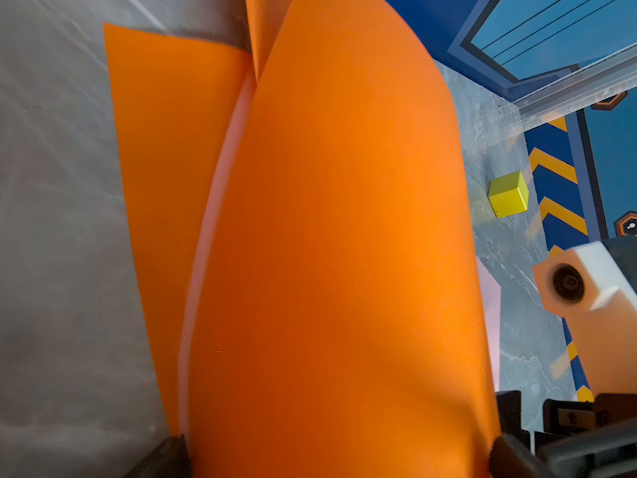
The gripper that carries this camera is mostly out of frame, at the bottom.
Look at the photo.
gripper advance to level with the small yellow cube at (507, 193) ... 26.3 cm
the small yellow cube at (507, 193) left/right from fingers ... right 17.1 cm
